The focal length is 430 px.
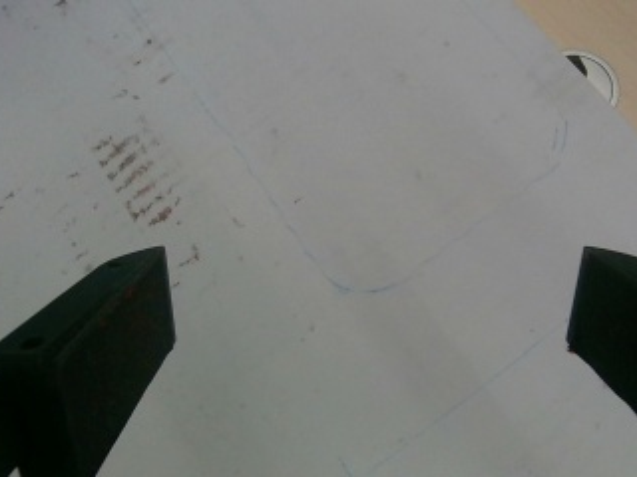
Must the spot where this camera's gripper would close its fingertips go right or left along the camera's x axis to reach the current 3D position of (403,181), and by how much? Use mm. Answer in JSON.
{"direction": "right", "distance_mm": 39}

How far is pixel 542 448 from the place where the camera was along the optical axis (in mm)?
223

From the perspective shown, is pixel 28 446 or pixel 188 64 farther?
pixel 188 64

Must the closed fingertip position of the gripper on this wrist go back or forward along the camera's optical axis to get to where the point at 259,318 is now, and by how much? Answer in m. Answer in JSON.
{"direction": "forward", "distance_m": 0.139}

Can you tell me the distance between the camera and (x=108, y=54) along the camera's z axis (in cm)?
29.7

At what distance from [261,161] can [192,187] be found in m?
0.046

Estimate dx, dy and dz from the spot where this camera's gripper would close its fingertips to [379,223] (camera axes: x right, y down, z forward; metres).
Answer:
(0.024, -0.017, 0.144)

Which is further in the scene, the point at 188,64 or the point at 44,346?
the point at 188,64

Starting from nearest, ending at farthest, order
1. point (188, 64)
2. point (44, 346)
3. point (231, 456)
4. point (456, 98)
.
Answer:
point (44, 346) → point (231, 456) → point (456, 98) → point (188, 64)

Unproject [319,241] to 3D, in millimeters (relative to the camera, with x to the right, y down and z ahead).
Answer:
(1, 2, 257)

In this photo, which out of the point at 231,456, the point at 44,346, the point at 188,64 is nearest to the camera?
the point at 44,346

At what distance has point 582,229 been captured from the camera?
0.244m

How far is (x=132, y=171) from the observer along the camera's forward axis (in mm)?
278

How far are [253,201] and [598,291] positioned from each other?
8.23 inches

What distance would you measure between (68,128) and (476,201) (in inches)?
10.49

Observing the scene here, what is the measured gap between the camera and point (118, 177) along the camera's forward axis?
27.8 cm

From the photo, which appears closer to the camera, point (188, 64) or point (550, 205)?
point (550, 205)

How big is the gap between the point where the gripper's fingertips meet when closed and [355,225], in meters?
0.146

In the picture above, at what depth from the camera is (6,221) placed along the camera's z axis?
0.916ft

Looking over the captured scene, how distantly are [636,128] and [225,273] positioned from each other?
0.282m

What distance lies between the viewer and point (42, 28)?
307 millimetres

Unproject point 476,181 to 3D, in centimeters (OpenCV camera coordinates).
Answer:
(9.5, -3.4, 25.6)

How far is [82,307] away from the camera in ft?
0.239

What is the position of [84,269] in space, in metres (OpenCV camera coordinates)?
(-0.143, 0.019, 0.268)

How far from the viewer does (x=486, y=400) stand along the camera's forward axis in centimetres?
23.0

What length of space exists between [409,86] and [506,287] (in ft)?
0.449

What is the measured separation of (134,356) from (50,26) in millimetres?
322
